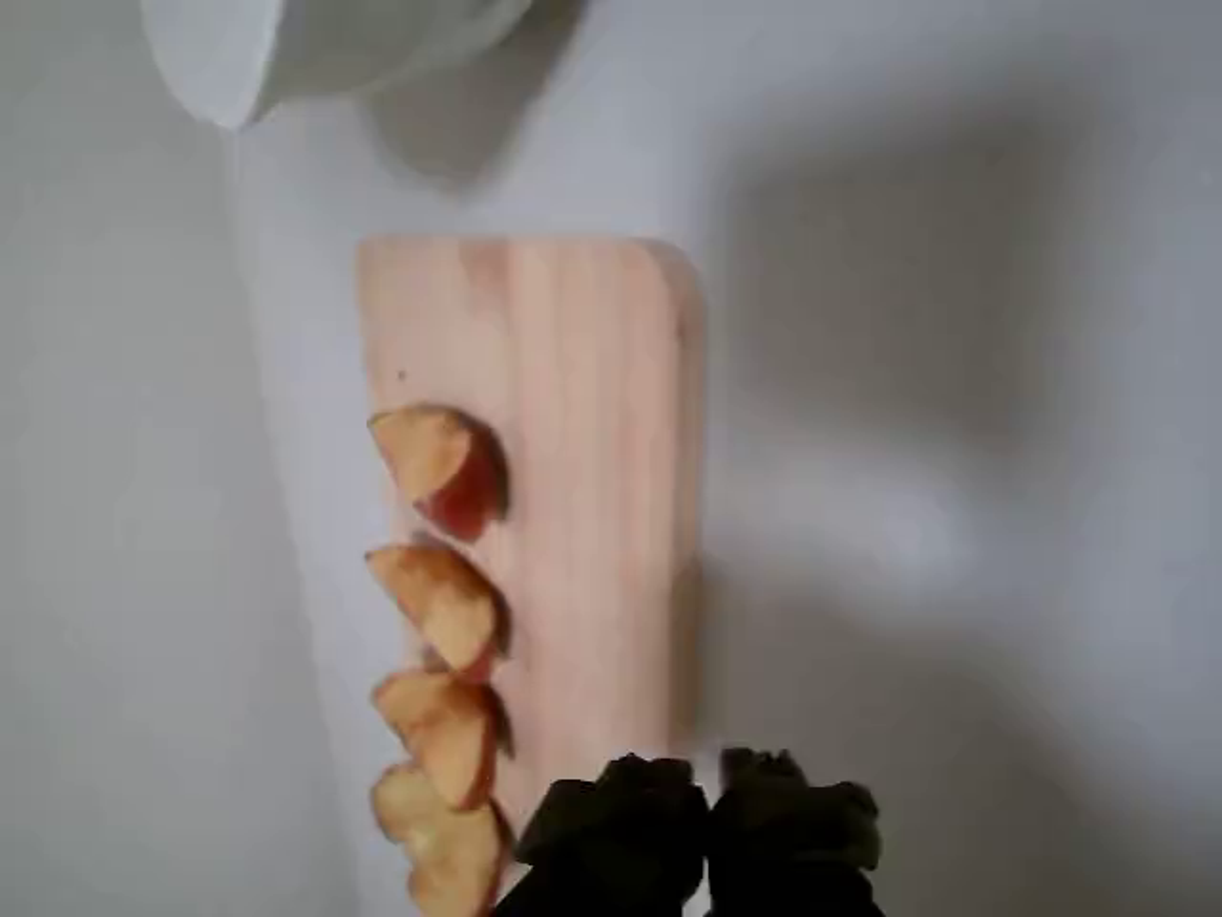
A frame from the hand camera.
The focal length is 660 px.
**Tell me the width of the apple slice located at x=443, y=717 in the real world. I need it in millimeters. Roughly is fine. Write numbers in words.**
Twenty-three millimetres

